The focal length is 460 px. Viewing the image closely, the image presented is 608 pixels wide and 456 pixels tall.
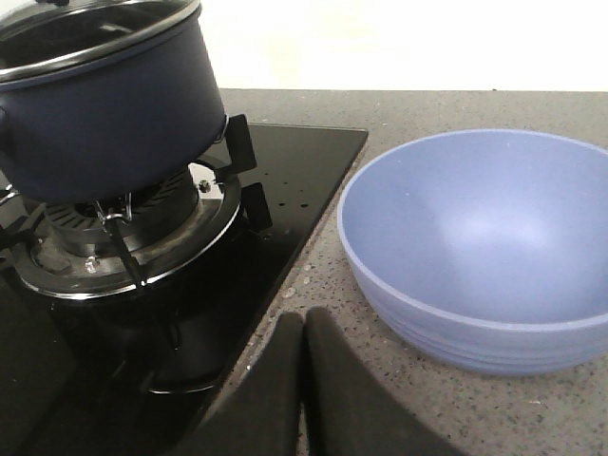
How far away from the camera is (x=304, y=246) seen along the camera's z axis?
0.327m

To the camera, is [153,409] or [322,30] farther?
[322,30]

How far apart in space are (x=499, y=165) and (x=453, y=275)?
70 mm

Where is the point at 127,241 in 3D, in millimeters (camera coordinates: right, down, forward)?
(-124, 16, 323)

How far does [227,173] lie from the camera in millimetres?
387

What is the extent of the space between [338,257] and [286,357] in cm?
22.7

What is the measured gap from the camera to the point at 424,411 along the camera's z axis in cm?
22.0

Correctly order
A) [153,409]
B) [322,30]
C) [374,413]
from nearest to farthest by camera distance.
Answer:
[374,413] < [153,409] < [322,30]

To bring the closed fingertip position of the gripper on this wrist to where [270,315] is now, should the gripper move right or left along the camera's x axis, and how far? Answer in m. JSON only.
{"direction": "left", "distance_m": 0.023}

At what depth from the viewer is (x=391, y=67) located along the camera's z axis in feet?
1.668

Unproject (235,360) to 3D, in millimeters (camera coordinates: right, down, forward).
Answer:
(-40, 78, 257)

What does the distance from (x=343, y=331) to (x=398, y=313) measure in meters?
0.072

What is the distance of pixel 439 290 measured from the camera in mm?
270

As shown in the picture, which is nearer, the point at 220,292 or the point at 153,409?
the point at 153,409

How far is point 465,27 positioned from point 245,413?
47.2 centimetres

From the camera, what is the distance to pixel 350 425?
67mm

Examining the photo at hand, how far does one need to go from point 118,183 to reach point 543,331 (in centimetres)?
23.2

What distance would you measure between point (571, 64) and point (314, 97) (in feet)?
0.844

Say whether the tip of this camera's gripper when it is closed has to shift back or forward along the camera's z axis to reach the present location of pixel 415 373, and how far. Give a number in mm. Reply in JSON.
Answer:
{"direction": "forward", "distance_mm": 120}

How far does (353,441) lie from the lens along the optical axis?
0.063 metres

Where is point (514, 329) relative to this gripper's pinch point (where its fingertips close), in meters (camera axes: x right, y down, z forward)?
(0.072, 0.007, 0.049)

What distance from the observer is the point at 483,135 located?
0.276 metres

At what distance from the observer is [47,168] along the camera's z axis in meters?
0.263

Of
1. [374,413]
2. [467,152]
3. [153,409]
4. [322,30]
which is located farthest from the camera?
[322,30]

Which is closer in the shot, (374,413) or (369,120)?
(374,413)

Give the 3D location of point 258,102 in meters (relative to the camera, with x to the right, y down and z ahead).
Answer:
(-0.057, -0.136, 0.546)

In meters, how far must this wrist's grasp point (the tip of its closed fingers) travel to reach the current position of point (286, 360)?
0.031
